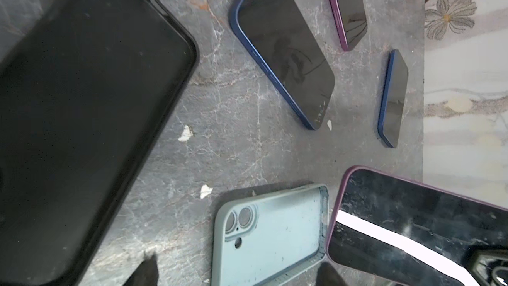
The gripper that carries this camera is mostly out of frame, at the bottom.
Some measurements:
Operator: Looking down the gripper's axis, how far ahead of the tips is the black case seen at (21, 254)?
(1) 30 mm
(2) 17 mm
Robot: (2)
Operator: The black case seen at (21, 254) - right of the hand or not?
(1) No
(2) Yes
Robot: (1)
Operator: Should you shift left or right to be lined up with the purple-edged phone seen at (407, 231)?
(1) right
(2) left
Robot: (1)
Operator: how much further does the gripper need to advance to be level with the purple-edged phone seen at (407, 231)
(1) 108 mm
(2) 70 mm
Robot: (2)
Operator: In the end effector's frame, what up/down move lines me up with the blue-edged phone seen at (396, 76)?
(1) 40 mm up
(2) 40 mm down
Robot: (2)
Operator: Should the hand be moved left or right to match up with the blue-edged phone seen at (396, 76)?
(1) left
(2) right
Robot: (2)
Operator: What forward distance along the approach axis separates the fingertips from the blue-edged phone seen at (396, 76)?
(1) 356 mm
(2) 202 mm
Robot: (1)
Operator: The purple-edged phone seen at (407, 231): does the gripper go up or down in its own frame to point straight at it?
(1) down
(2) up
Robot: (1)
